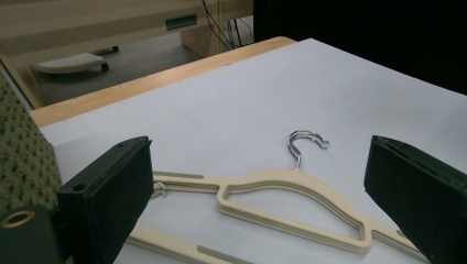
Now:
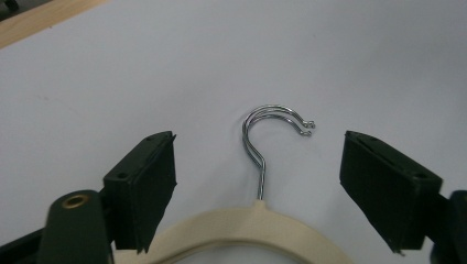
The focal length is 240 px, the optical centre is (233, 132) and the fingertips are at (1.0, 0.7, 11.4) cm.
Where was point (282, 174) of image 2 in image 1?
[310, 163]
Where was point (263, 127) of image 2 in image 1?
[299, 142]
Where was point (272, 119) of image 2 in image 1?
[303, 139]
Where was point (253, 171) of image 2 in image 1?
[293, 160]
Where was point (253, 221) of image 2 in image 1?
[294, 175]
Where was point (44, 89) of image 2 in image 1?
[179, 110]
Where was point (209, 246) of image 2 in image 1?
[269, 187]
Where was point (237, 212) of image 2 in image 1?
[285, 171]
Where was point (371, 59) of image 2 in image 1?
[369, 114]
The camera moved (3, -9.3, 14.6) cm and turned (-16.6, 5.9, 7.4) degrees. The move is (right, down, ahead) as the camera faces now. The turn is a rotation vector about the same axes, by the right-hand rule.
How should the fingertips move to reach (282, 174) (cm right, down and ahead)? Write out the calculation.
Same point in image 1: (310, 163)
Lens distortion: small
With the camera's turn undone = (310, 163) rotated by (16.6, -5.9, -7.4) degrees = (283, 85)
Disparity in y = 85 − 174 = -89 px
Pixels from centre = 85 − 132 = -47 px
Depth = (focal length × move down − pixels from centre × move ahead) / disparity = (240 × (-9.3) − (-47) × 14.6) / (-89) = (-2232 − (-686.2)) / (-89) = -1545.8 / (-89) = 17.4 cm
Right of the camera = (x − centre x) × depth / focal length = (282 − 233) × 17.4 / 240 = 3.6 cm
Down from the camera = (y − centre y) × depth / focal length = (174 − 132) × 17.4 / 240 = 3.0 cm
Offset = (right, down, depth) − fingertips = (3.6, 3.0, 17.4) − (1.0, 0.7, 11.4) = (2.6, 2.3, 6.0) cm
Between the fingers? no
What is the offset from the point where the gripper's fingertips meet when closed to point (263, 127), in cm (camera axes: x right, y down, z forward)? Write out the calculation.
Same point in image 1: (299, 142)
Lens distortion: small
With the camera's turn undone = (299, 142) rotated by (16.6, -5.9, -7.4) degrees = (271, 65)
Disparity in y = 65 − 127 = -62 px
Pixels from centre = 65 − 132 = -67 px
Depth = (focal length × move down − pixels from centre × move ahead) / disparity = (240 × (-9.3) − (-67) × 14.6) / (-62) = (-2232 − (-978.2)) / (-62) = -1253.8 / (-62) = 20.2 cm
Right of the camera = (x − centre x) × depth / focal length = (263 − 233) × 20.2 / 240 = 2.5 cm
Down from the camera = (y − centre y) × depth / focal length = (127 − 132) × 20.2 / 240 = -0.4 cm
Offset = (right, down, depth) − fingertips = (2.5, -0.4, 20.2) − (1.0, 0.7, 11.4) = (1.5, -1.1, 8.8) cm
Between the fingers? no
